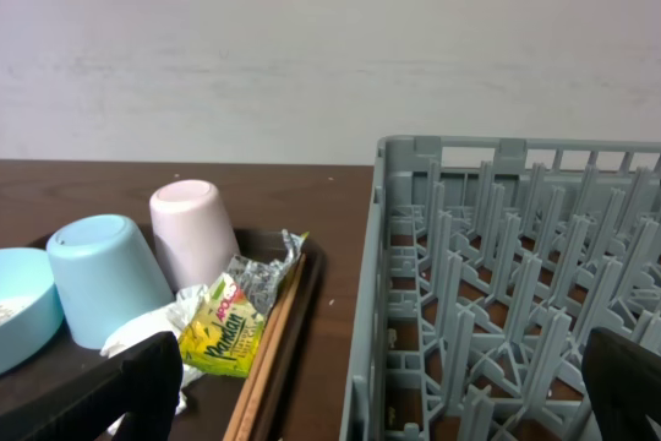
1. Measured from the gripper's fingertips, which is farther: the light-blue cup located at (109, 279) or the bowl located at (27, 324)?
The bowl
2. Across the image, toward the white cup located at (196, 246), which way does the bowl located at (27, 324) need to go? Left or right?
Right
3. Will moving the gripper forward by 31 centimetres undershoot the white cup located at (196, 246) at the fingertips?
Nope
